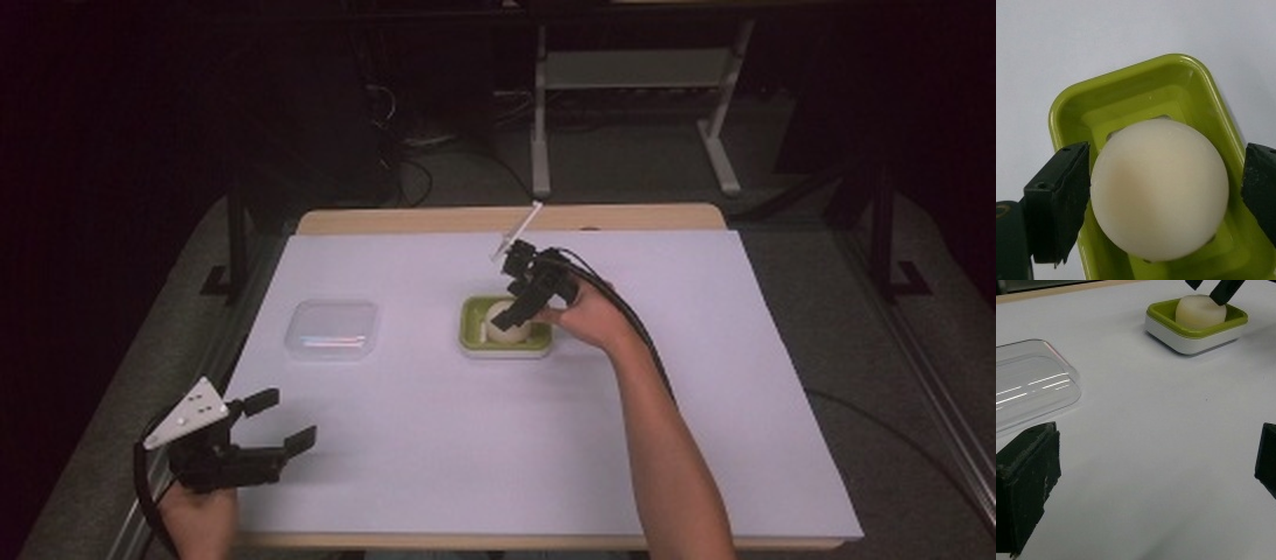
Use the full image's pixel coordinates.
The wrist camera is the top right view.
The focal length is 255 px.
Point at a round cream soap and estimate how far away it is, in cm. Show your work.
Position in the image: (1159, 188)
Edge pixels: (1091, 207), (1227, 173)
Size in the image = sqrt((1227 - 1091)^2 + (207 - 173)^2) = 140 px
Physical size: about 6.6 cm
Depth = focal length * physical size / size in the image = 255 * 6.6 / 140 = 12.0 cm
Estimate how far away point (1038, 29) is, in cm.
19.5
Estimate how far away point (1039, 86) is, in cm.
18.2
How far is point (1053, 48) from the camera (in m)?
0.19
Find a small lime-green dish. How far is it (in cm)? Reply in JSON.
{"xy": [1128, 98], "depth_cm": 15.4}
